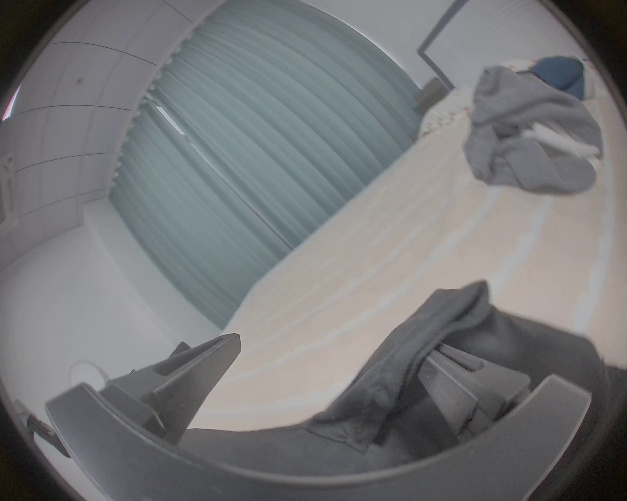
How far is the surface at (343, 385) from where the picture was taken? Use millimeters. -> ~137 mm
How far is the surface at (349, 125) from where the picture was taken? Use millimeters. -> ~1041 mm
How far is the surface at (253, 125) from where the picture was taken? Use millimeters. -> ~1084 mm
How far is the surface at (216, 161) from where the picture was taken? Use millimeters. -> ~1216 mm
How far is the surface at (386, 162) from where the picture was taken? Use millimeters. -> ~1107 mm
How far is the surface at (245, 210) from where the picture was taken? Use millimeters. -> ~1358 mm
